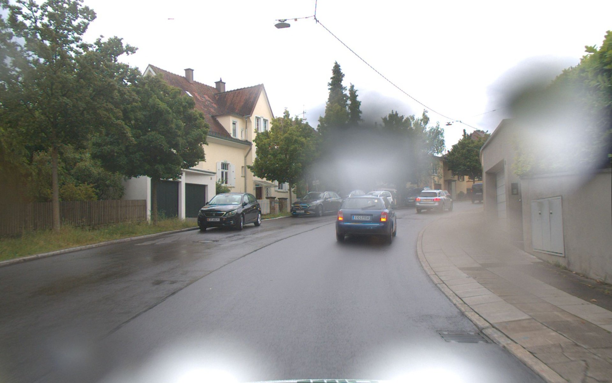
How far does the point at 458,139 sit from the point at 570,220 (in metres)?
62.3

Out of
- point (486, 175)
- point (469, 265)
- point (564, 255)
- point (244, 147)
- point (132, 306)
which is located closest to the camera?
point (132, 306)

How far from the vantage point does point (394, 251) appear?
1370 cm

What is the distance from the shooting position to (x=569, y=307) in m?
6.53

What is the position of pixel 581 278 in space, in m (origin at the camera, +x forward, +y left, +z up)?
(8.52, -4.47, -1.41)

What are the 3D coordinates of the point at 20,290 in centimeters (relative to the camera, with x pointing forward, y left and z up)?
(853, 482, -161)

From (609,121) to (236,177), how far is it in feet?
110

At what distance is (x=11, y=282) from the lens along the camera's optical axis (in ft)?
30.9

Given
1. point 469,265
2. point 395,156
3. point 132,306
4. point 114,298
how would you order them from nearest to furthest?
point 132,306, point 114,298, point 469,265, point 395,156

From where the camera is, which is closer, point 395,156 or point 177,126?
point 177,126

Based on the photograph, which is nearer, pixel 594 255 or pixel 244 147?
pixel 594 255

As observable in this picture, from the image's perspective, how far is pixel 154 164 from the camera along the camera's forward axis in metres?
20.4

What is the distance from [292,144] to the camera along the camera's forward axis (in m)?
33.6

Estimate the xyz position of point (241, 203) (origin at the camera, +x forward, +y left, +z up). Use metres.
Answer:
(21.44, 2.92, -0.61)

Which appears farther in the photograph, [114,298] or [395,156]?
[395,156]

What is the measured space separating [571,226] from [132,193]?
2211 cm

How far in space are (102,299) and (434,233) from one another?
1362 cm

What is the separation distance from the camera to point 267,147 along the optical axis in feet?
110

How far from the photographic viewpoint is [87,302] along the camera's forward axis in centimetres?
738

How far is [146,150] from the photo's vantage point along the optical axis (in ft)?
62.9

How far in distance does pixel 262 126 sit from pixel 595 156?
34.9 meters

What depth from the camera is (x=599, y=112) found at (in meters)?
7.23

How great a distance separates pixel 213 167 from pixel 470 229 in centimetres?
2221
